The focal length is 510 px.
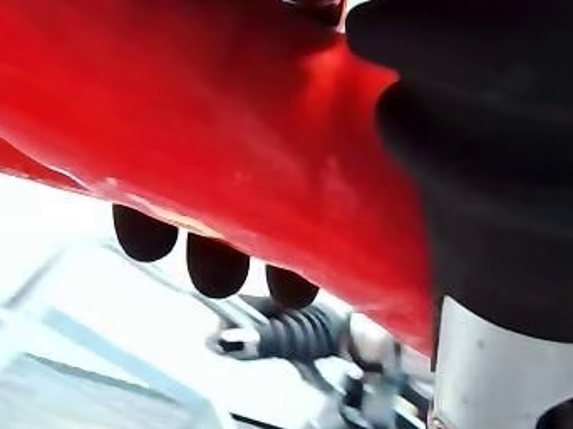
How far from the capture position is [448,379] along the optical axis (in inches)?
3.30

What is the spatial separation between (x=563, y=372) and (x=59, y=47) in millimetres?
89

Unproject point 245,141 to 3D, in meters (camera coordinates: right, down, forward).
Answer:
(-0.007, -0.011, 0.082)

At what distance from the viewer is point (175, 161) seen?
0.275 feet

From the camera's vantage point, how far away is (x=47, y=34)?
0.254 feet

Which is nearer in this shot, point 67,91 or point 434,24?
point 434,24

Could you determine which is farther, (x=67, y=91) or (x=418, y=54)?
(x=67, y=91)

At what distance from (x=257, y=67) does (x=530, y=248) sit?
0.155 ft

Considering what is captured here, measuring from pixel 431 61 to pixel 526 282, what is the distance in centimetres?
3.1

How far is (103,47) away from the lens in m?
0.078

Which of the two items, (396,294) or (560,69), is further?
(396,294)

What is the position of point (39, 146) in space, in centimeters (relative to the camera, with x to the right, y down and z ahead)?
(-4.3, -1.1, 8.7)

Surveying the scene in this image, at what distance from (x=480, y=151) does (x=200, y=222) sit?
1.98 inches

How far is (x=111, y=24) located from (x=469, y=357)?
7.4 centimetres

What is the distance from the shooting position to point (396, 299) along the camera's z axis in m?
0.089

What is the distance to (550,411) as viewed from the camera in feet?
0.258

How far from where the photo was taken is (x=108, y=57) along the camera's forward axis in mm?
78

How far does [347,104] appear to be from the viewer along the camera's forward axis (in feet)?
0.270

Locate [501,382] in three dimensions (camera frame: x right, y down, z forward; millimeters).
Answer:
(33, 26, 77)

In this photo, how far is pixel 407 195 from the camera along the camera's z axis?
83 mm

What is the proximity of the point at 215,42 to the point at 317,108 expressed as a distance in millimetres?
19
